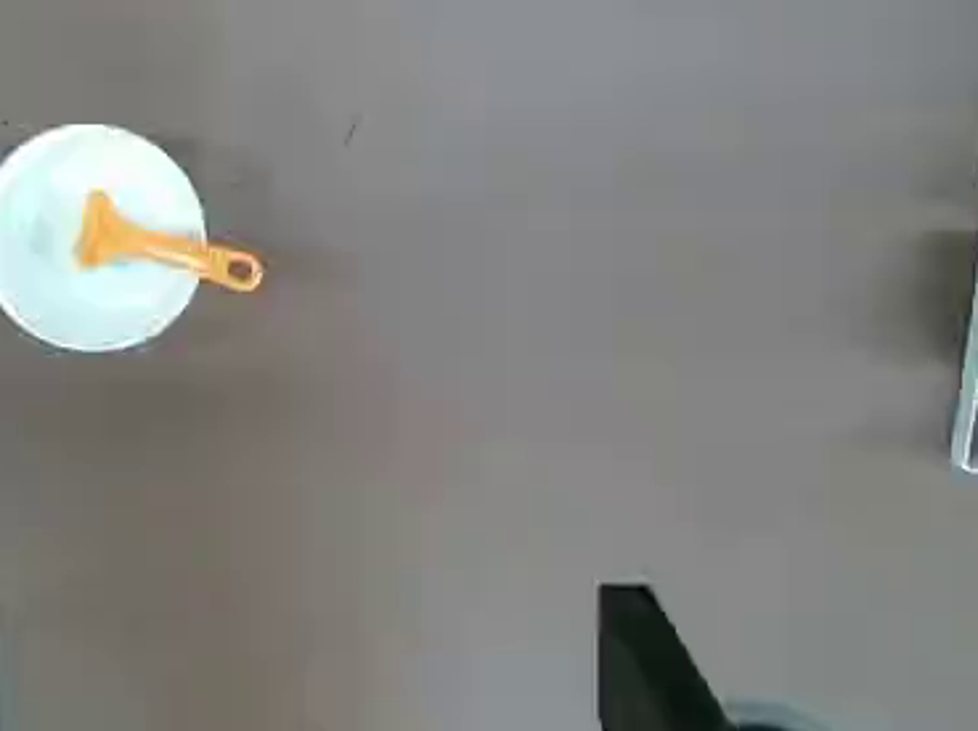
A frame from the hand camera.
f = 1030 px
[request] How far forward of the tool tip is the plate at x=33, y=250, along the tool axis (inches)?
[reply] 16.1 in ahead.
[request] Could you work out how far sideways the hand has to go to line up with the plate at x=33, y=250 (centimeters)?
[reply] Something like 17.3 cm left.
